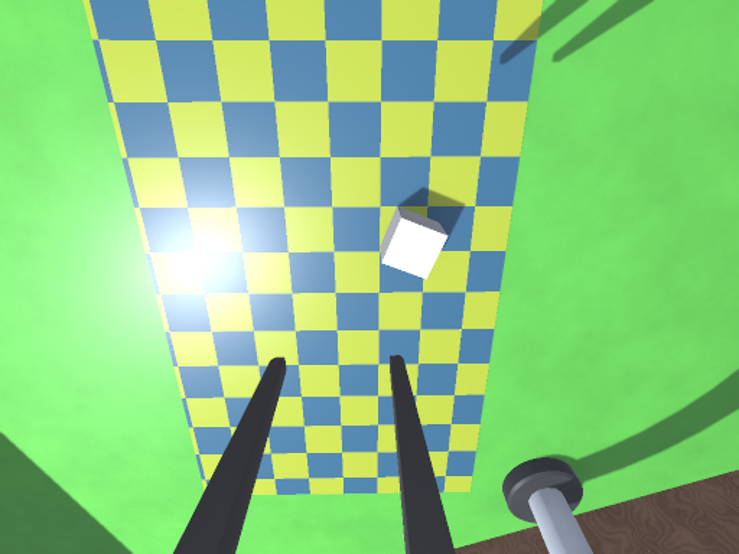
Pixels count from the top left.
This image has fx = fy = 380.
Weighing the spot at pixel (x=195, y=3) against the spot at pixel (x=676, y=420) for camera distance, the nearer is the spot at pixel (x=195, y=3).
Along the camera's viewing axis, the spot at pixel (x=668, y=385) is 41.8 cm out.
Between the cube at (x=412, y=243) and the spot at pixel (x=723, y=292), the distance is 32.0 cm.
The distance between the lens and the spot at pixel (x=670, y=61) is 29.3 cm.
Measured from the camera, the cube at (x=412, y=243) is 30.5 cm away.
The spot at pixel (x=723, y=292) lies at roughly 37.3 cm from the camera.
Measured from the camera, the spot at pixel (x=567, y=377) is 41.1 cm away.
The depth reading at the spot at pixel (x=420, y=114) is 30.4 cm.
